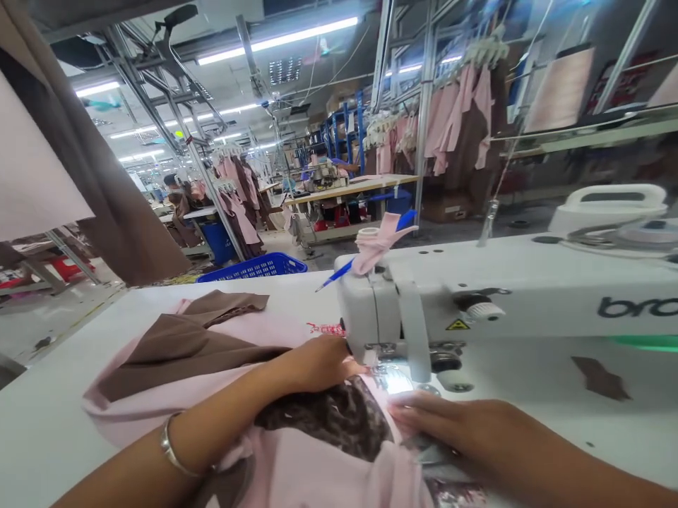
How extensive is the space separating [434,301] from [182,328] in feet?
1.043

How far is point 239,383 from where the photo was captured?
203 mm

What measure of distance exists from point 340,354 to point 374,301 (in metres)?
0.157

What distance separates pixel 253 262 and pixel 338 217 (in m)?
1.007

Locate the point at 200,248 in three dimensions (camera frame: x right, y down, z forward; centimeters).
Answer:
(-160.3, -8.4, 229.7)

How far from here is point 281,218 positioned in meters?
2.908

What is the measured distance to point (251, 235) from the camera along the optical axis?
2.141 meters

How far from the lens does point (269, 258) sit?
64.92 inches

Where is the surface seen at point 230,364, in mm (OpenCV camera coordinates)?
(-133, 182, 249)

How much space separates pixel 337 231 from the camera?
247.2 cm

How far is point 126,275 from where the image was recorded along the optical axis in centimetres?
35.3

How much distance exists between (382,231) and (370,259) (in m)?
0.027

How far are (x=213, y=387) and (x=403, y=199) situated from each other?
2.215 meters

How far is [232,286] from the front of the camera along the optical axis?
1.643ft

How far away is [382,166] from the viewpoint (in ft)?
7.674

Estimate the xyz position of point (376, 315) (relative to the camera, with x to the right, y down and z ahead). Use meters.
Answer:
(0.025, 0.058, 0.172)

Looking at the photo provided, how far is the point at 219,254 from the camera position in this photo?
6.615 ft
